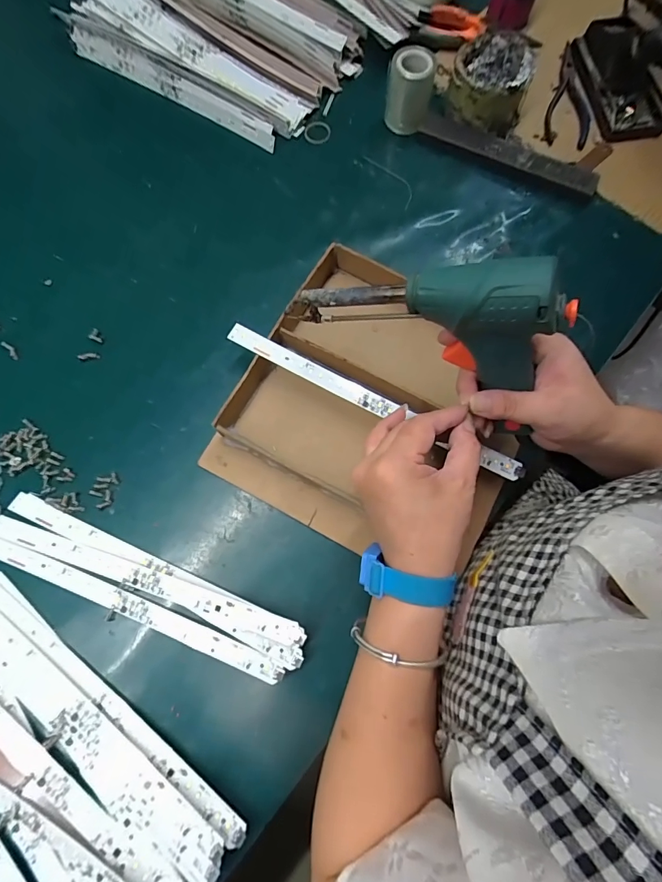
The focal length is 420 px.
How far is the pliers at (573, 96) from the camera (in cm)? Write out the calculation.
Edges: (570, 43), (550, 146)
Physical size across the view ≈ 12.6 cm
Size in pixels = √((570 - 550)² + (146 - 43)²) = 105 px
Distance from the camera = focal length · physical size / size in pixels = 420 · 12.6 / 105 = 50.4 cm
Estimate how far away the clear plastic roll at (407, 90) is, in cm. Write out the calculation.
Edges: (415, 45), (401, 135)
Physical size across the view ≈ 10.2 cm
Size in pixels = √((415 - 401)² + (135 - 45)²) = 91 px
Distance from the camera = focal length · physical size / size in pixels = 420 · 10.2 / 91 = 47.1 cm
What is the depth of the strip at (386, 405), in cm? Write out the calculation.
Edges: (230, 331), (521, 476)
Physical size across the view ≈ 29.1 cm
Size in pixels = √((521 - 230)² + (476 - 331)²) = 325 px
Distance from the camera = focal length · physical size / size in pixels = 420 · 29.1 / 325 = 37.6 cm
